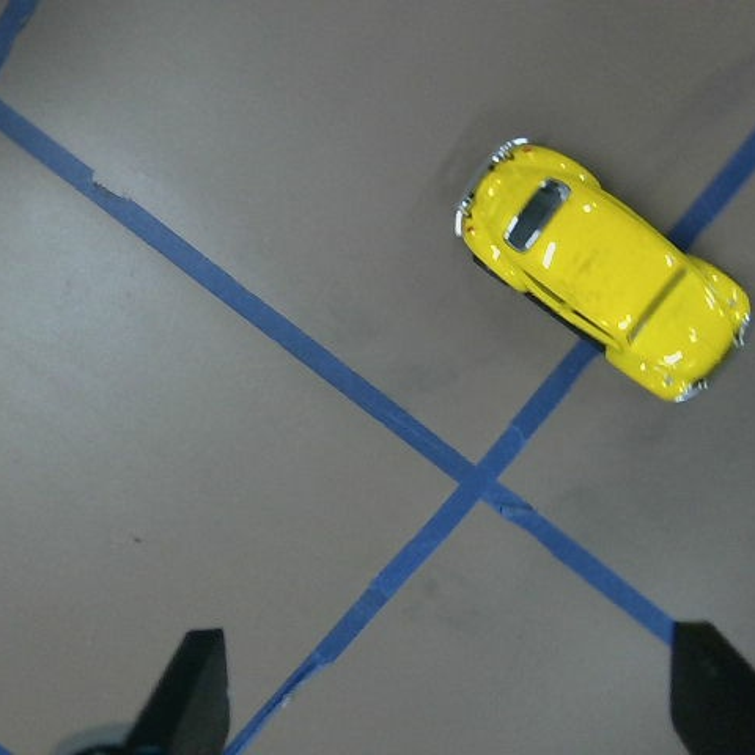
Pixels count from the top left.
- How big is the gap between the gripper tips and the car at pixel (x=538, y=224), in centimetres?
- 14.4 cm
